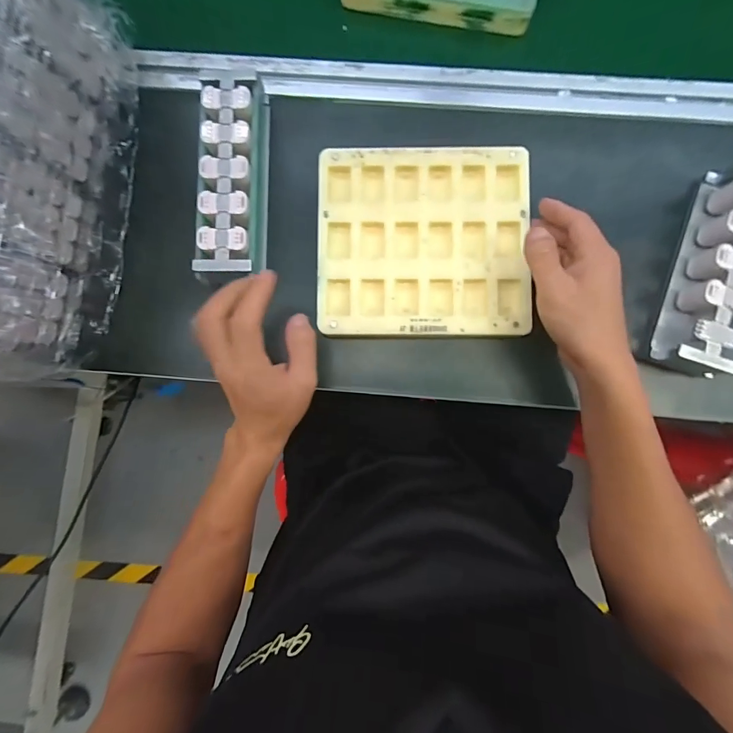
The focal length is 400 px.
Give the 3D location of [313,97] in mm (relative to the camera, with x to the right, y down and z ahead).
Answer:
(-54, -272, 403)

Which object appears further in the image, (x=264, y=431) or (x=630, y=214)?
(x=630, y=214)

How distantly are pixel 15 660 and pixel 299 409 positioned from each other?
1163mm

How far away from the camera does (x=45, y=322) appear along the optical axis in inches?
13.66

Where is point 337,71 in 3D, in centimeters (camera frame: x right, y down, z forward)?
(-3.0, -30.5, 41.2)

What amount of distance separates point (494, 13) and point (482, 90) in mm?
82

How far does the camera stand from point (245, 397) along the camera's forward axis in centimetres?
31.7

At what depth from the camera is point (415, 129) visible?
0.415m

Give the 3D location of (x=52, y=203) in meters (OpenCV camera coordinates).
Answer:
(-0.271, -0.140, 0.343)

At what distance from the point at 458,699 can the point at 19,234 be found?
417 millimetres

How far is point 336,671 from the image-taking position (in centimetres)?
21.3

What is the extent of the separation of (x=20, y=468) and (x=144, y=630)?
1.394m

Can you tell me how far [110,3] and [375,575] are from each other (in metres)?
0.546

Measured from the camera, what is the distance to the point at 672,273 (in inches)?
15.11

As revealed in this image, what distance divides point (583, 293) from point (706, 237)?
0.180 m

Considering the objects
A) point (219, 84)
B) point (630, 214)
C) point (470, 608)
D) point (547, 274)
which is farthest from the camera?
point (630, 214)

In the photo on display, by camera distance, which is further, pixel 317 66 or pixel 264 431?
pixel 317 66

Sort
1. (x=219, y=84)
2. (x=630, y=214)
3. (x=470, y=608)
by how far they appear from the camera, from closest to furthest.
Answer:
1. (x=470, y=608)
2. (x=219, y=84)
3. (x=630, y=214)

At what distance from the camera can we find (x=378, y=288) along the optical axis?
374 millimetres

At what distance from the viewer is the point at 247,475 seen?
1.117 feet

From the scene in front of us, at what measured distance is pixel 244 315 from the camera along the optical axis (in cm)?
28.9

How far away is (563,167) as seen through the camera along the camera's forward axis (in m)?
0.417

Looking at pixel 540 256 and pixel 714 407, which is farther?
pixel 714 407
